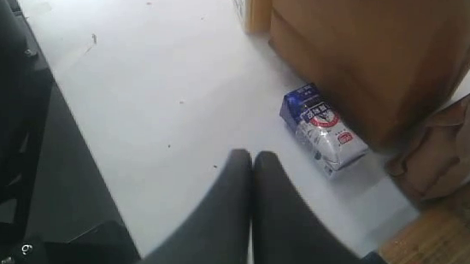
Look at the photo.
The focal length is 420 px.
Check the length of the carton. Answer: 10.6 cm.
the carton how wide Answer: 5.2 cm.
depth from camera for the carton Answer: 45.7 cm.
